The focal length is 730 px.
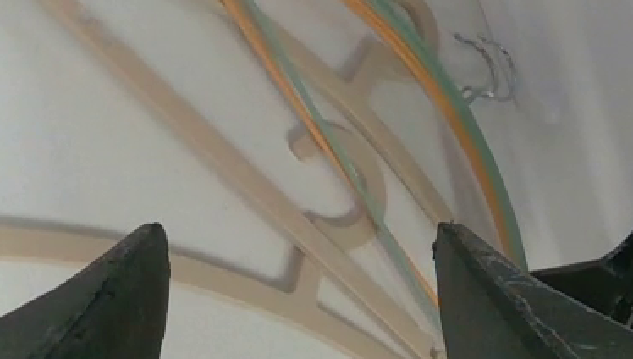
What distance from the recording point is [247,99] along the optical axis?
17.40 inches

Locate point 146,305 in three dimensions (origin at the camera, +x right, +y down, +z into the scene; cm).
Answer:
(-2.9, 2.1, 12.5)

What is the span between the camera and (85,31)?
393 mm

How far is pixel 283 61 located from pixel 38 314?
14.69 inches

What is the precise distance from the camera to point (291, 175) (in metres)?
0.45

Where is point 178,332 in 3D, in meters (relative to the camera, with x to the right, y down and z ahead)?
(-0.073, 0.080, 0.384)

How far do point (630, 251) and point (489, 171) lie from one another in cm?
13.1

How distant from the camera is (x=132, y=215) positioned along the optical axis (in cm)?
38.4

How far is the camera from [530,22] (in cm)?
60.9

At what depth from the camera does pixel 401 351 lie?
0.46 metres

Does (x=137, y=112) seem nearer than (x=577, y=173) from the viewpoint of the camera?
Yes

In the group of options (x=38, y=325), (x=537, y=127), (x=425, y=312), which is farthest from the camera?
(x=537, y=127)

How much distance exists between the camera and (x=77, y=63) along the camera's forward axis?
0.39 meters

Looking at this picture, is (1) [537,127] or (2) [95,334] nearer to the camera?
(2) [95,334]

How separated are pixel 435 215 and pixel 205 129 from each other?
0.582 ft

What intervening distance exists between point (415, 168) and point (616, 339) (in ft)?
1.37

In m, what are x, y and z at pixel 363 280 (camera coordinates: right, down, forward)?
(0.029, 0.062, 0.456)

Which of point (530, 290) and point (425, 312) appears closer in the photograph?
point (530, 290)

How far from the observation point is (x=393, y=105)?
0.51m

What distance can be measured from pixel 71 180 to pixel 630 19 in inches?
22.90

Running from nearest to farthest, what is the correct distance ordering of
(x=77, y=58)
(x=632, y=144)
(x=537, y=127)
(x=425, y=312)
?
(x=77, y=58) → (x=425, y=312) → (x=537, y=127) → (x=632, y=144)

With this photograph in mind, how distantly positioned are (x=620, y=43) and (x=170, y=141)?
487 millimetres

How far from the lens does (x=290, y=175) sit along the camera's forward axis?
44.6cm
